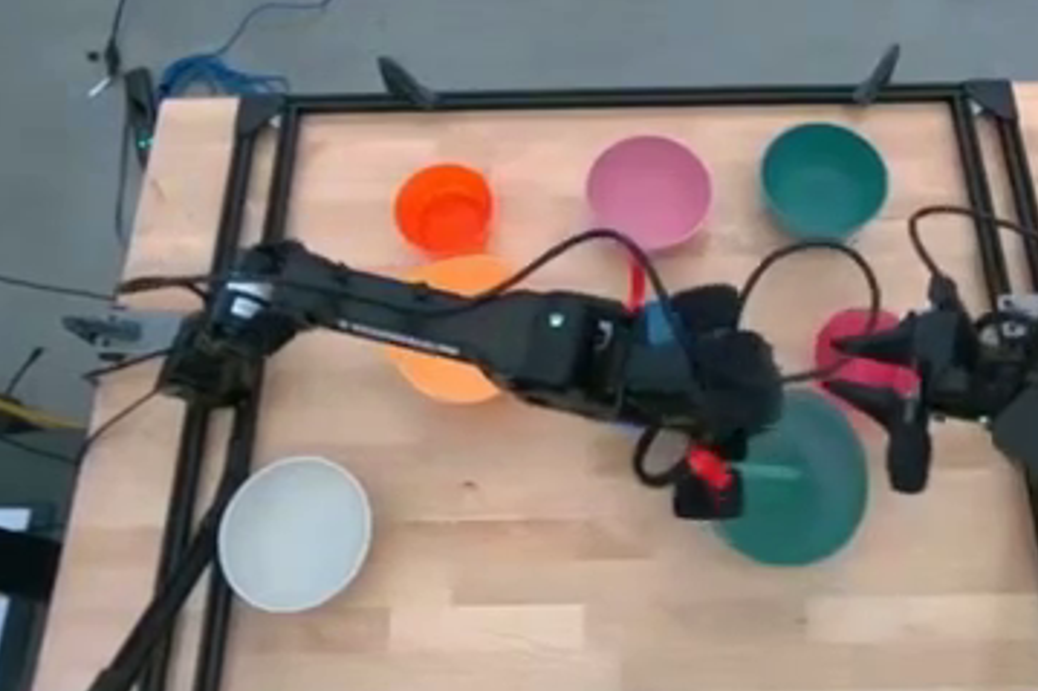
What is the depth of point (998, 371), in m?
0.727
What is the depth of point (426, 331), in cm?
63.4
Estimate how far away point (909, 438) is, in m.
0.717
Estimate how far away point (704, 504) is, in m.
0.708
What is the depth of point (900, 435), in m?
0.720
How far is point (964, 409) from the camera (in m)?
0.735
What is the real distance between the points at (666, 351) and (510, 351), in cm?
10.5
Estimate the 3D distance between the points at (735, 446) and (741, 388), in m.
0.127
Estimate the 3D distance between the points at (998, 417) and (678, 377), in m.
0.291
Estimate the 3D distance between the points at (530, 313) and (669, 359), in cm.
10.2
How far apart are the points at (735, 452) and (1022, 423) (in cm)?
21.4
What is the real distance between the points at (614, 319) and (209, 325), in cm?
30.4
